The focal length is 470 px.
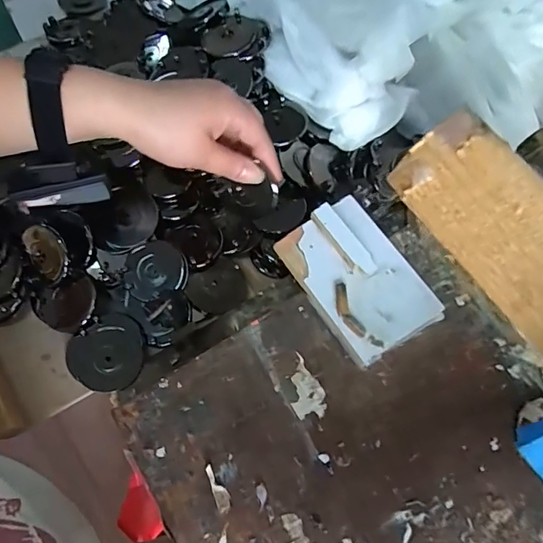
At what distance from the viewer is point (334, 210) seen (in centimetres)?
38.5

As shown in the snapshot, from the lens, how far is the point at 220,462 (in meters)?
0.325

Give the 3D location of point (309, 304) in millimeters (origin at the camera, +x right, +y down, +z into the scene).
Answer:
(27, 27, 373)

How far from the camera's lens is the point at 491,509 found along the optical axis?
0.333m

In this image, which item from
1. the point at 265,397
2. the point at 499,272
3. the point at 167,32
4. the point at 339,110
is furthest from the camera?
the point at 167,32

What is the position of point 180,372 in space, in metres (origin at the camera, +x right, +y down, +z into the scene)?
(-0.072, 0.078, 0.347)

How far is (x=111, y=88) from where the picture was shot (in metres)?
0.302

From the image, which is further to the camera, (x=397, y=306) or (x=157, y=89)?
(x=397, y=306)

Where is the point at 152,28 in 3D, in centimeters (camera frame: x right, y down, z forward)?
(-13.3, -26.4, 50.3)

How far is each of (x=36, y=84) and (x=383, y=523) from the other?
14.60 inches

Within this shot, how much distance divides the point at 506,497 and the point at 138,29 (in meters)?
0.543

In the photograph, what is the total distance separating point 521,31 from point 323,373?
41.3cm

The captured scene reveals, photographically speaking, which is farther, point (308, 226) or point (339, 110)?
point (339, 110)

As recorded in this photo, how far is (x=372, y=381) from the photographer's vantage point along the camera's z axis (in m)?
0.357

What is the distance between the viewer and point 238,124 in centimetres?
33.9

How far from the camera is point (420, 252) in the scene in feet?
1.313

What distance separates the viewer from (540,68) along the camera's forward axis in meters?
0.537

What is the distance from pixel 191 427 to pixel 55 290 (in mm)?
177

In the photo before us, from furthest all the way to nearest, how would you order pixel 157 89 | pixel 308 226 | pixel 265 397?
pixel 308 226
pixel 265 397
pixel 157 89

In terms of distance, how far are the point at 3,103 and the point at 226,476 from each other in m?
0.293

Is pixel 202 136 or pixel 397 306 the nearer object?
pixel 202 136

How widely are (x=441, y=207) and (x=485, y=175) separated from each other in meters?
0.012

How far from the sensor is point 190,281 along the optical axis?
1.371 feet
